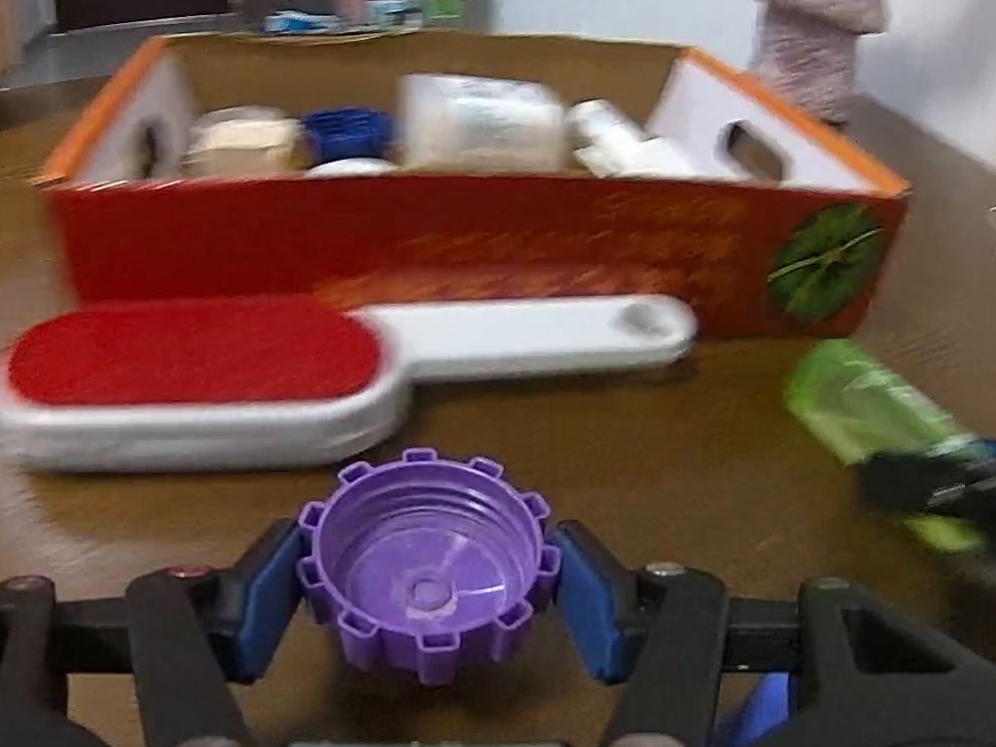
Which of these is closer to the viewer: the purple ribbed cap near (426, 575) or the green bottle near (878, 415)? the purple ribbed cap
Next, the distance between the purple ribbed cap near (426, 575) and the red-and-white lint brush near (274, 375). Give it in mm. 88 millimeters
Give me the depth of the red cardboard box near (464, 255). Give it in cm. 25.0 centimeters
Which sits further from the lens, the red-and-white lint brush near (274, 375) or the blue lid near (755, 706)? the red-and-white lint brush
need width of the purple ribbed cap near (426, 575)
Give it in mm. 48 millimeters
